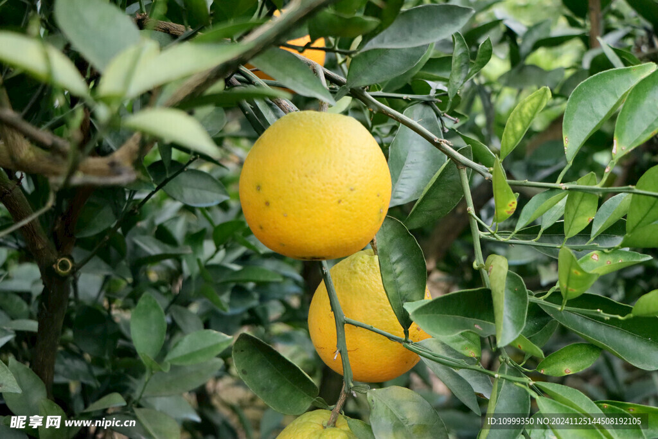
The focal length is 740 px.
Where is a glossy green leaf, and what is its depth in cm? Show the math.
Position in the image: (160, 65)
Opposite edges: (101, 81), (248, 45)
Apparent size = √((248 - 101)² + (81 - 45)²) = 151 px
Physical size ≈ 5.6 cm
Depth = focal length × physical size / apparent size = 740 × 5.6 / 151 = 27.4 cm
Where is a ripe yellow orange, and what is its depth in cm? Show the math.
Position in the image: (315, 186)
Opposite edges: (248, 223), (381, 151)
Apparent size = √((381 - 248)² + (223 - 151)²) = 151 px
Physical size ≈ 8.0 cm
Depth = focal length × physical size / apparent size = 740 × 8.0 / 151 = 39.2 cm
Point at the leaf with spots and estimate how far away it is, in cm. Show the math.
Position in the image: (273, 376)
Opposite edges: (235, 343), (308, 407)
Apparent size = √((308 - 235)² + (407 - 343)²) = 97 px
Physical size ≈ 5.8 cm
Depth = focal length × physical size / apparent size = 740 × 5.8 / 97 = 44.2 cm
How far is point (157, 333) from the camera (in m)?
0.475
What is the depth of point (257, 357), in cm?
44.3
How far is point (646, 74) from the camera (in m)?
0.422
